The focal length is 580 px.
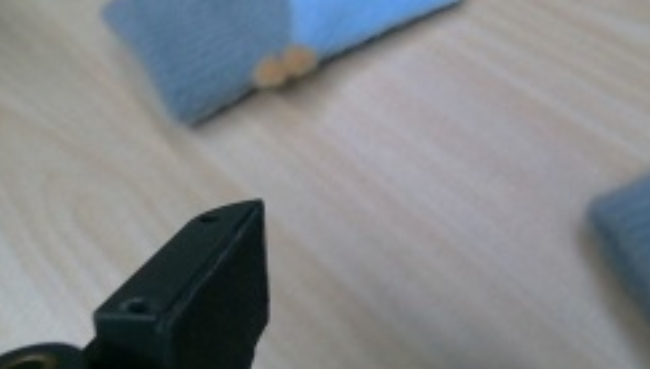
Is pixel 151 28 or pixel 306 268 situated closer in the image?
pixel 306 268

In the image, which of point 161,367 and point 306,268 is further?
point 306,268

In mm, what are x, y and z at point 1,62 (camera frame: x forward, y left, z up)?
(219, 110, 42)

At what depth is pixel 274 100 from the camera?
18.9 cm

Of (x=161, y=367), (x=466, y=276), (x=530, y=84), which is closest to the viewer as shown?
(x=161, y=367)

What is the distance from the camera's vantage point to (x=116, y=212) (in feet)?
0.595

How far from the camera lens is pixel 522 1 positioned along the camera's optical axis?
189mm

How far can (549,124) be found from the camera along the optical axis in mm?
166

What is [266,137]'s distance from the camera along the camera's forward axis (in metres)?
0.183

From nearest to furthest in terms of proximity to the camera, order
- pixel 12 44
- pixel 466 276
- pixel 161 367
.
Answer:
pixel 161 367 → pixel 466 276 → pixel 12 44

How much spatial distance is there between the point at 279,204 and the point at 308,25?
5.8 centimetres

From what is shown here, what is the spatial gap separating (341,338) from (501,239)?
0.050m

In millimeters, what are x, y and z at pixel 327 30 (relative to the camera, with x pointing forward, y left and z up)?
(184, -1, 48)

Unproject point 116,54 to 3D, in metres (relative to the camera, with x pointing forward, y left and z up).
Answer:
(0.210, 0.070, 0.044)

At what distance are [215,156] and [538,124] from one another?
0.322 ft

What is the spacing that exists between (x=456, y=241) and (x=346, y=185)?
0.119 feet

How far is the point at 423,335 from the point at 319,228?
42mm

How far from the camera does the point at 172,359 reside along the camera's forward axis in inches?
2.61

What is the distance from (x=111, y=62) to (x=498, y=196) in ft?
0.451

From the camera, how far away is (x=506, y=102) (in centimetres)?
17.2

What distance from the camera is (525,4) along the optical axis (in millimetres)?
188

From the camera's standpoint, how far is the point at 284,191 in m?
0.174

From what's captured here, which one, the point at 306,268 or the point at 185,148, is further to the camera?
the point at 185,148
